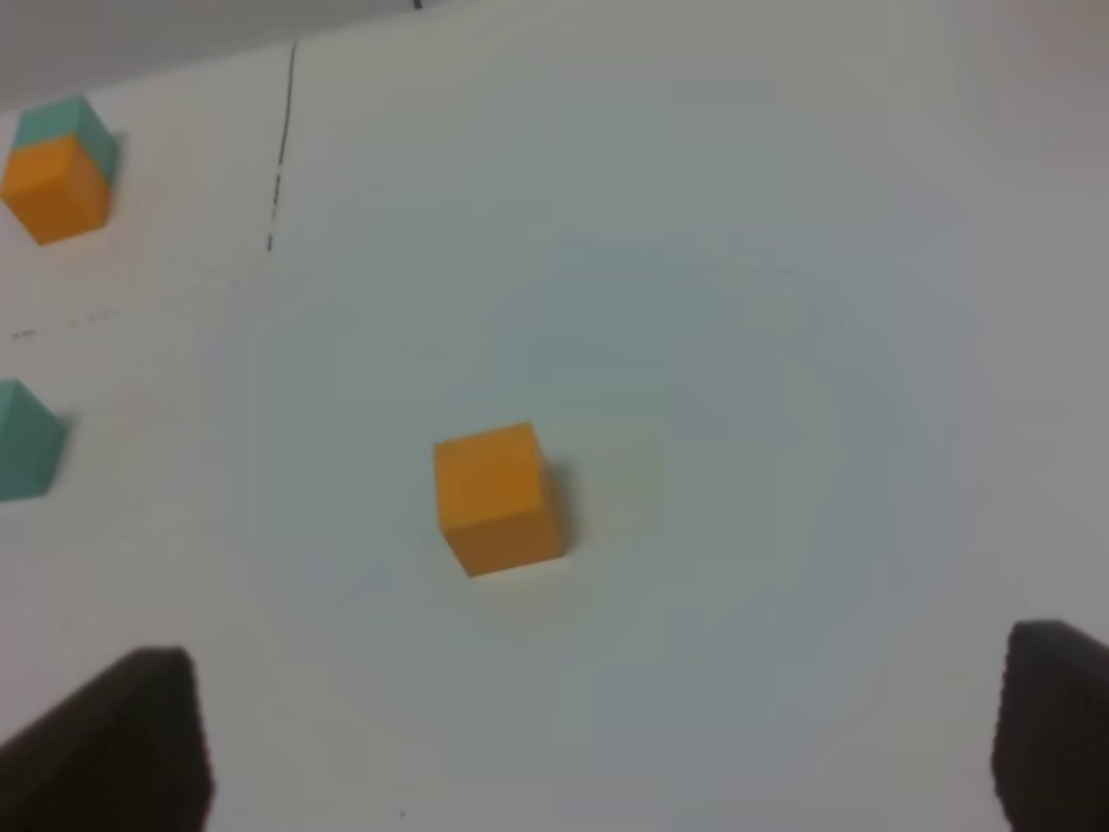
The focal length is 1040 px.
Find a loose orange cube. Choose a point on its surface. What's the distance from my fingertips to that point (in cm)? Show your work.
Where the fingertips would meet: pixel (591, 690), depth ≈ 12.0 cm
Loose orange cube: pixel (498, 500), depth ≈ 38.1 cm
Forward = object depth - fingertip depth = 38.1 - 12.0 = 26.1 cm
Right of the fingertips ≈ -2.4 cm
Down from the fingertips ≈ -0.2 cm
Straight-line distance = sqrt(forward^2 + right^2 + down^2) = sqrt(26.1^2 + (-2.4)^2 + (-0.2)^2) = 26.2 cm
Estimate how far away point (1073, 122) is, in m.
0.509
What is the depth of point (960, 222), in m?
0.480
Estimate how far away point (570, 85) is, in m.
0.612
